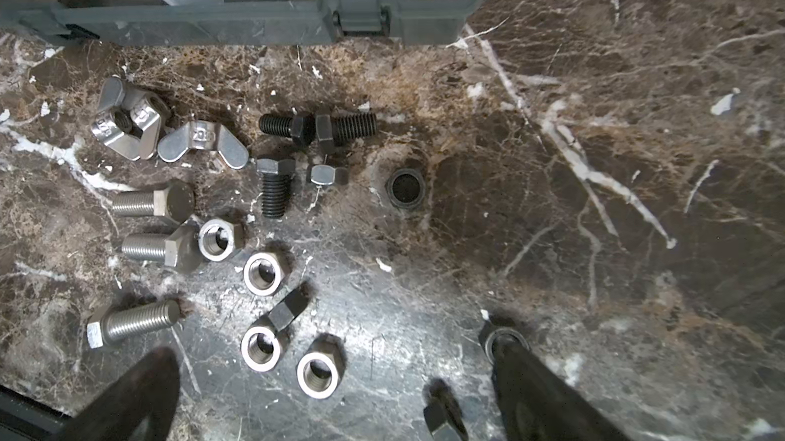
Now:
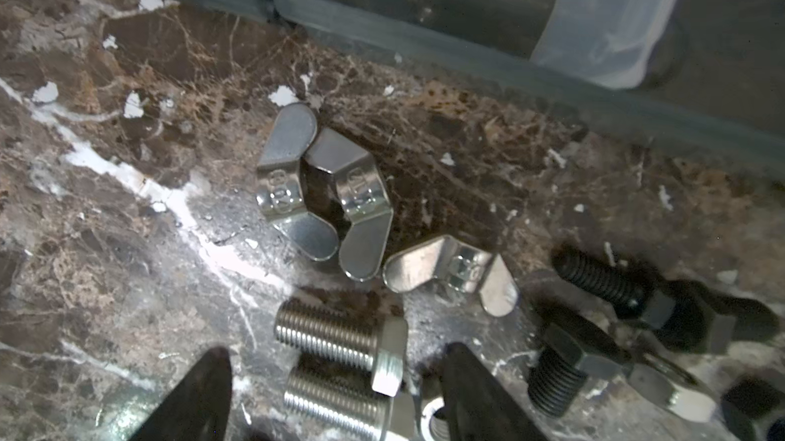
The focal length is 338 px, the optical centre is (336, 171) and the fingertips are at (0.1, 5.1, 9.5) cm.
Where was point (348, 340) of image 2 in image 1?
[146, 199]
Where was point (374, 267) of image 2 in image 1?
[153, 150]
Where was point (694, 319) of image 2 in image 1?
[314, 125]
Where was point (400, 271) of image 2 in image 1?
[169, 149]
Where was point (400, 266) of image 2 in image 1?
[168, 146]
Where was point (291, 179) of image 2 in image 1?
[107, 115]
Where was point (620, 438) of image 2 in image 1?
[335, 233]
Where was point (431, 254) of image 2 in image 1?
[184, 134]
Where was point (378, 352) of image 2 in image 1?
[153, 194]
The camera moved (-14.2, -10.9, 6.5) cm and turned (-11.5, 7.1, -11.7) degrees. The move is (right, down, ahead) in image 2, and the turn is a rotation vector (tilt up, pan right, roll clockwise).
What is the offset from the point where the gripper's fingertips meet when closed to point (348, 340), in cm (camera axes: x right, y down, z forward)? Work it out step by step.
Match in image 1: (146, 199)
Lens distortion: small
With the camera's turn undone = (146, 199) rotated by (11.5, -7.1, 11.7) degrees = (88, 83)
Shift in x = 88 − 348 = -260 px
Pixels from centre = 88 − 336 = -248 px
Depth = (focal length × move right − pixels from centre × move ahead) ÷ shift = (338 × (-14.2) − (-248) × 6.5) ÷ (-260) = (-4799.6 − (-1612)) ÷ (-260) = -3187.6 ÷ (-260) = 12.3 cm
Right of the camera ≈ 0.5 cm
Down from the camera ≈ 5.7 cm
Offset = (right, down, depth) − fingertips = (0.5, 5.7, 12.3) − (0.1, 5.1, 9.5) = (0.4, 0.6, 2.8) cm
Between the fingers? no
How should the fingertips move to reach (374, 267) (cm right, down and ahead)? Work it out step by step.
Match in image 1: (153, 150)
Lens distortion: small
With the camera's turn undone = (153, 150) rotated by (11.5, -7.1, 11.7) degrees = (101, 29)
Shift in x = 101 − 374 = -273 px
Pixels from centre = 101 − 336 = -235 px
Depth = (focal length × move right − pixels from centre × move ahead) ÷ shift = (338 × (-14.2) − (-235) × 6.5) ÷ (-273) = (-4799.6 − (-1527.5)) ÷ (-273) = -3272.1 ÷ (-273) = 12.0 cm
Right of the camera ≈ 1.4 cm
Down from the camera ≈ 3.2 cm
Offset = (right, down, depth) − fingertips = (1.4, 3.2, 12.0) − (0.1, 5.1, 9.5) = (1.3, -1.9, 2.5) cm
Between the fingers? no
